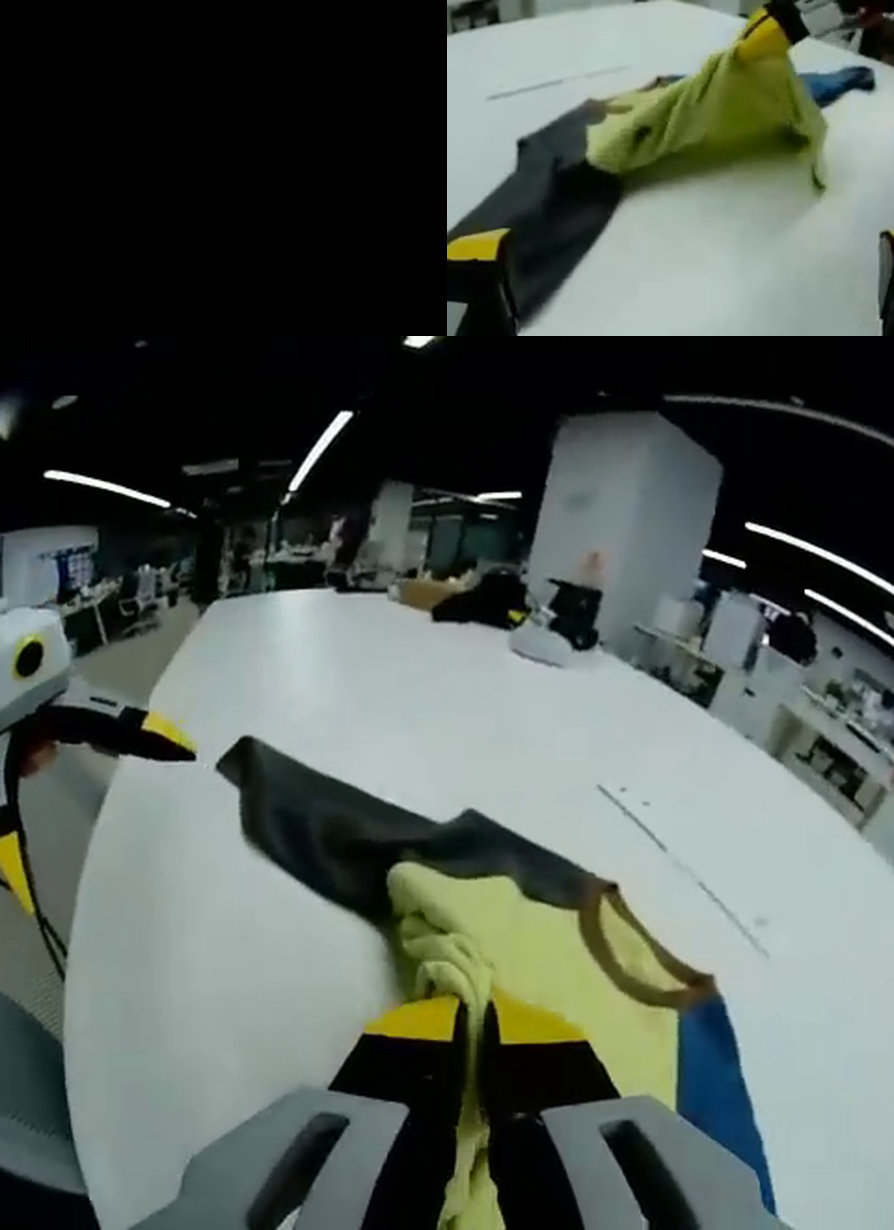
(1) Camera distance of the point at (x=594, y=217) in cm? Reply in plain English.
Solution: That's 27.8 cm.
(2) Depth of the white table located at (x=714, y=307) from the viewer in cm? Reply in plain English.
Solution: Roughly 21.0 cm.
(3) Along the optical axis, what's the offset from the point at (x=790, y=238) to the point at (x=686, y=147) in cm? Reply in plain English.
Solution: 11.1 cm.
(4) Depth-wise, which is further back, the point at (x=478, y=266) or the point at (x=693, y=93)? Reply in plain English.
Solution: The point at (x=693, y=93) is further away.
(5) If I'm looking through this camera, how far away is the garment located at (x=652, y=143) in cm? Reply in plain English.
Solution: Somewhere near 31.3 cm.
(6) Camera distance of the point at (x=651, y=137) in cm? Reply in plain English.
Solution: Close to 31.1 cm.
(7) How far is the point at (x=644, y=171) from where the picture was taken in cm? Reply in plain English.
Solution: Roughly 33.2 cm from the viewpoint.
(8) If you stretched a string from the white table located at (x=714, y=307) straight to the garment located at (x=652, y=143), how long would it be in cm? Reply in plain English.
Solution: Approximately 16.3 cm.
